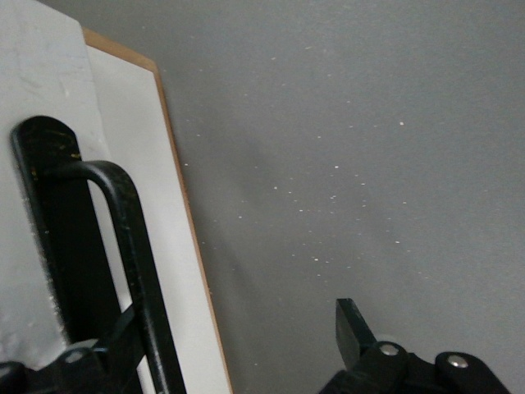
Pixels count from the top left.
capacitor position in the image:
No capacitor in view.
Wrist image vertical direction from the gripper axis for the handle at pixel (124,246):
Up.
